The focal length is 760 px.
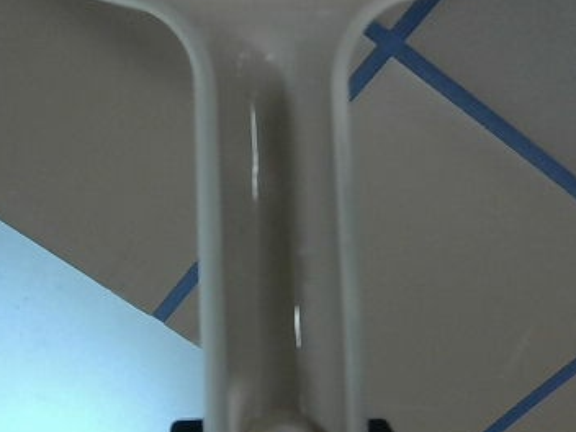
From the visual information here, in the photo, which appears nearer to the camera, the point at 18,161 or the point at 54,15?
the point at 54,15

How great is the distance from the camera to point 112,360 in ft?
4.881

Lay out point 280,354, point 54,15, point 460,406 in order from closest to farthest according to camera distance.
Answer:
point 280,354, point 54,15, point 460,406

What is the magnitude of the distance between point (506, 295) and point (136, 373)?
3.727ft

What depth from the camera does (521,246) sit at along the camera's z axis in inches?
18.53

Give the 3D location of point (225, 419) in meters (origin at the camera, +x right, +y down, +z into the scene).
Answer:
(-0.012, 0.037, 0.140)

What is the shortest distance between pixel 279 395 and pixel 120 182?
0.330 m

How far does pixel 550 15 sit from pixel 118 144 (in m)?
0.246

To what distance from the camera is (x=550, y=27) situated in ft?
1.339

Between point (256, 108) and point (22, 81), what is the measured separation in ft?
1.021

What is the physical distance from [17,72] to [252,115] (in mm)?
311

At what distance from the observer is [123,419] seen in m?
1.571

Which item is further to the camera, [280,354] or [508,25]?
[508,25]

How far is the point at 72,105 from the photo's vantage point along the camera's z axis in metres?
0.430

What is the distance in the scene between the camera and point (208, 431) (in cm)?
14.0

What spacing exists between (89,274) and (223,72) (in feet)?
1.163

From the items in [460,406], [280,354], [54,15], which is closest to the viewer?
[280,354]

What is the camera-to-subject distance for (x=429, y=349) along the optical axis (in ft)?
1.672

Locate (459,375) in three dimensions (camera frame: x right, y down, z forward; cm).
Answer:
(11.3, 10.6, 51.9)

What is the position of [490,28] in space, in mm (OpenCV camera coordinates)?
(106, -99, 409)

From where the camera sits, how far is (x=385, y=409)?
1.751 ft

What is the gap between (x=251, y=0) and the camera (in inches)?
6.27

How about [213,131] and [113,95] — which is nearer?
[213,131]
